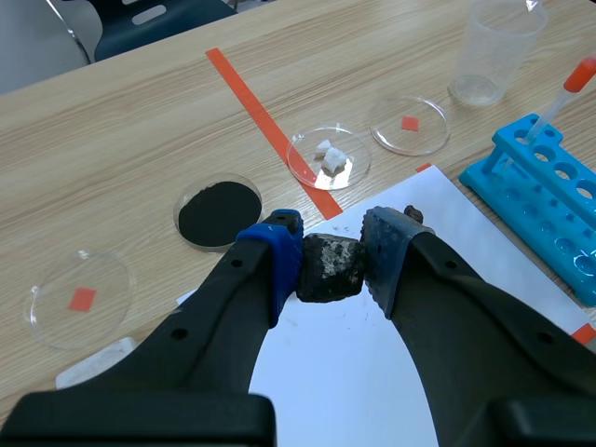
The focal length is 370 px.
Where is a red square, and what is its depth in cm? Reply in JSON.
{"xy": [84, 297], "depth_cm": 33.3}
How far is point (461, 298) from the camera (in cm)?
8.8
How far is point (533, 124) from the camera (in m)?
0.33
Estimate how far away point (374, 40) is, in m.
0.52
